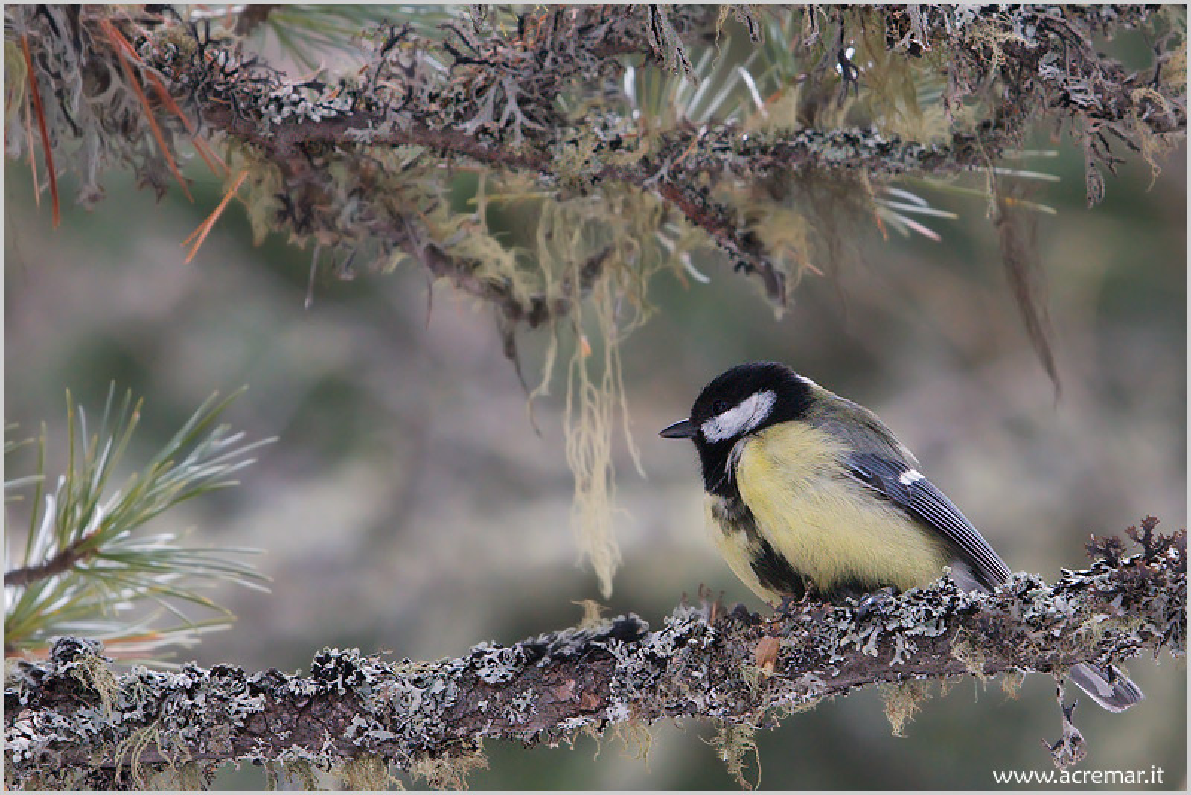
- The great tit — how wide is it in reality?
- 53 mm
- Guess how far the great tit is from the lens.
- 410 mm
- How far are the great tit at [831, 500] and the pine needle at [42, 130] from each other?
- 204 mm
